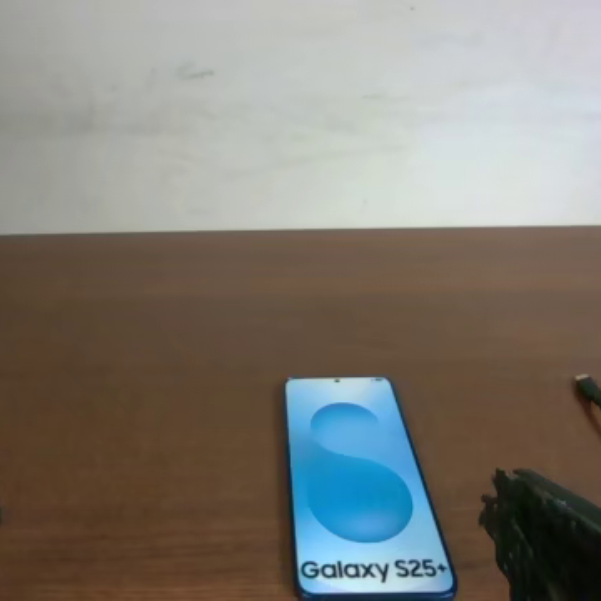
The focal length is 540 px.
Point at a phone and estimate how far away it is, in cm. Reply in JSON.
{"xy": [371, 550], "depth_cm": 26.8}
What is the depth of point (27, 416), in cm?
36.6
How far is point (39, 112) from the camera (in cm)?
56.4
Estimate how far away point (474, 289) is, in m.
0.507
